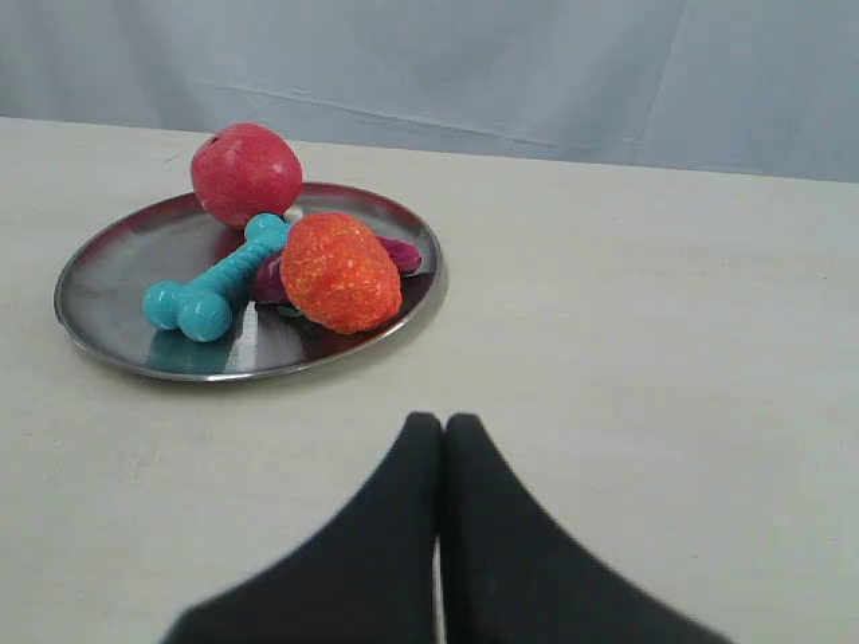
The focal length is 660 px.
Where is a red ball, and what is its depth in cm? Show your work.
Location: (244, 173)
Edge pixels: (201, 205), (290, 147)
Size in pixels = sqrt((290 - 201)**2 + (205 - 147)**2) = 106 px
True size ~ 8.4 cm
Depth = focal length * true size / size in pixels = 660 * 8.4 / 106 = 52.3 cm
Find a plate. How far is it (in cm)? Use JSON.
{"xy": [101, 275], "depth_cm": 47.2}
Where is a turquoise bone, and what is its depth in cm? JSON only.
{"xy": [216, 285], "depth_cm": 43.6}
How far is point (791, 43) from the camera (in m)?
0.926
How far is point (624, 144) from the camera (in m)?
1.057
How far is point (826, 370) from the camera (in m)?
0.410
